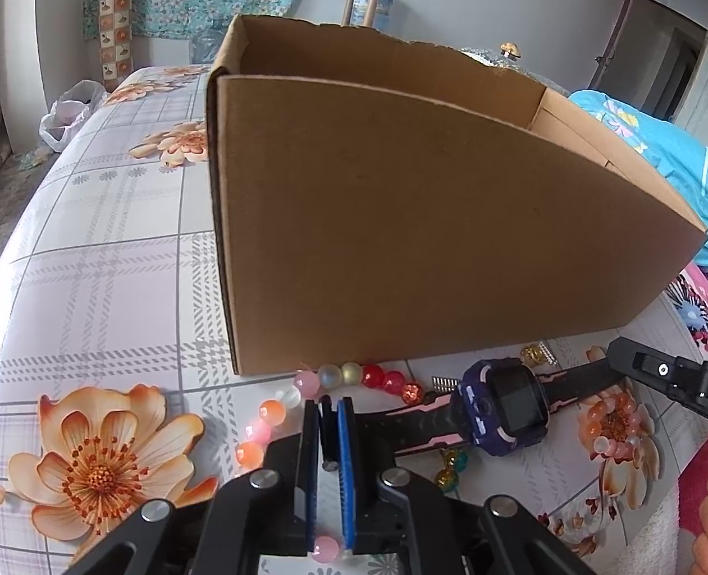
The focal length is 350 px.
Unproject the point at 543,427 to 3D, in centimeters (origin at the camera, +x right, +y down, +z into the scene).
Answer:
(8.4, 5.8, 12.5)

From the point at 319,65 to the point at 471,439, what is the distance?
268 millimetres

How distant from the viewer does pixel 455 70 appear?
25.5cm

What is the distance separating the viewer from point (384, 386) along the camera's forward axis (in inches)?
5.87

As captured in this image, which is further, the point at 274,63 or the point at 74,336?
the point at 274,63

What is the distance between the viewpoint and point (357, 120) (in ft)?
0.228

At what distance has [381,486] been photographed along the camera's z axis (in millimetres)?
73

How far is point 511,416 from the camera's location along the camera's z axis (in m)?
0.122

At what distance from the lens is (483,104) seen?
0.927 feet

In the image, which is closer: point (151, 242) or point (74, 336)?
point (74, 336)

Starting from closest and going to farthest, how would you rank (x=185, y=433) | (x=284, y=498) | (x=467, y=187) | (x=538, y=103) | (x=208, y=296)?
(x=284, y=498) → (x=467, y=187) → (x=185, y=433) → (x=208, y=296) → (x=538, y=103)

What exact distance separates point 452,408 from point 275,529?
9.0cm

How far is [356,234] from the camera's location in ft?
0.312

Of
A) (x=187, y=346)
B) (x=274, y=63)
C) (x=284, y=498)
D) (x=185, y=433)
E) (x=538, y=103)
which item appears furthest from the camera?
(x=538, y=103)

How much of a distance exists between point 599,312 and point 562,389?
0.072m

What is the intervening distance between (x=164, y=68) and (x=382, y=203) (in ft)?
2.050

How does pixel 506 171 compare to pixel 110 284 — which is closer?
pixel 506 171

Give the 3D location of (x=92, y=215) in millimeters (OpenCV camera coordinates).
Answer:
(-172, -55, 181)

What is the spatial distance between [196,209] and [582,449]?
27.8cm

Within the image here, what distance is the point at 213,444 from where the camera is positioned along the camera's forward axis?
0.383 ft

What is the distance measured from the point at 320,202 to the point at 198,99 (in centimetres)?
37.8

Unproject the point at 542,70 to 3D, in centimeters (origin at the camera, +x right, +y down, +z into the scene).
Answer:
(138.2, -161.1, 186.9)

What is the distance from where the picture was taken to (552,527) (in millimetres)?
118
